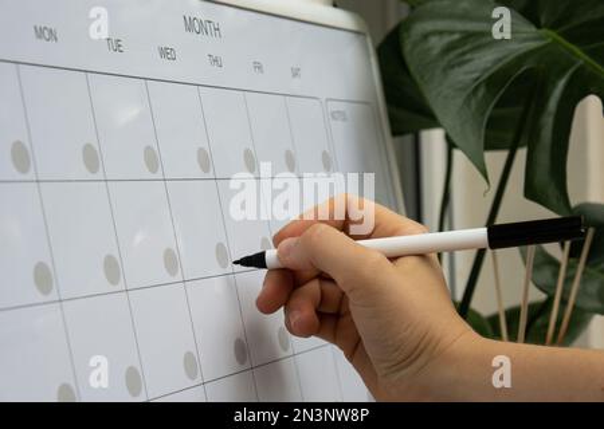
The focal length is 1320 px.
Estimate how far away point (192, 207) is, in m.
0.56
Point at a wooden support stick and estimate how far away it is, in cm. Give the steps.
Pixel: (576, 286)
Edge pixels: (559, 345), (592, 228)
Apparent span = √((592 − 559)² + (345 − 228)²) = 122 px
Physical span ≈ 6.2 cm
Distance from the camera = focal length × physical span / apparent span = 1320 × 6.2 / 122 = 67.1 cm
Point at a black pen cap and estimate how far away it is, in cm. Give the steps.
Pixel: (536, 232)
Edge pixels: (489, 237), (584, 227)
Apparent span = √((584 − 489)² + (237 − 227)²) = 96 px
Physical span ≈ 3.9 cm
Distance from the camera = focal length × physical span / apparent span = 1320 × 3.9 / 96 = 53.6 cm
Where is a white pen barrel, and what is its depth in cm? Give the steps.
Pixel: (415, 244)
Edge pixels: (265, 258), (487, 236)
Apparent span = √((487 − 265)² + (258 − 236)²) = 223 px
Physical span ≈ 9.2 cm
Distance from the camera = focal length × physical span / apparent span = 1320 × 9.2 / 223 = 54.5 cm
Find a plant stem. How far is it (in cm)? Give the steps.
Pixel: (497, 205)
Edge pixels: (462, 315), (534, 90)
Apparent span = √((534 − 462)² + (315 − 90)²) = 236 px
Physical span ≈ 12.9 cm
Distance from the camera = focal length × physical span / apparent span = 1320 × 12.9 / 236 = 72.2 cm
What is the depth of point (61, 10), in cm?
52.2
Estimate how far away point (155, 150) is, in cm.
54.7
